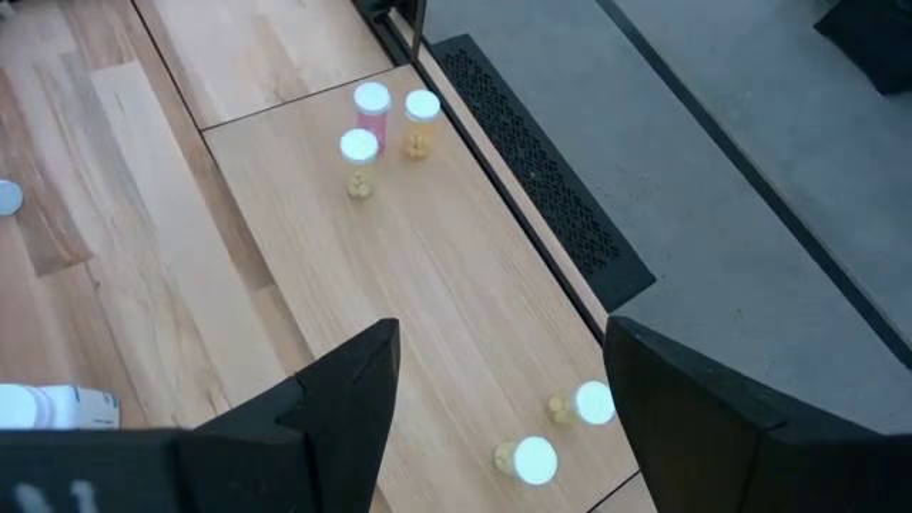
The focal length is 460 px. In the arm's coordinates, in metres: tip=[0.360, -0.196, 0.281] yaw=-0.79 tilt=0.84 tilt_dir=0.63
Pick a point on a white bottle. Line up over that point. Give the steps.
White bottle: pixel (61, 406)
Going straight down, the gripper lands at: (420, 439)
Offset right in the image ≈ -0.218 m
Offset up in the image ≈ 0.012 m
Image right, in the arm's axes = (cos(yaw), sin(yaw)) = (cos(-0.79), sin(-0.79)) = (0.704, -0.710)
Image up, in the arm's axes = (-sin(yaw), cos(yaw)) = (0.710, 0.704)
Move = offset right * image right + offset up * image up = -0.218 * (0.704, -0.710) + 0.012 * (0.710, 0.704) = (-0.145, 0.163) m
New position = tip + move = (0.360, -0.196) + (-0.145, 0.163) = (0.215, -0.033) m
Length of the move = sqrt((-0.145)^2 + 0.163^2) = 0.218 m
Lined up before moving (within 0.02 m)? 0.218 >= 0.02, so no
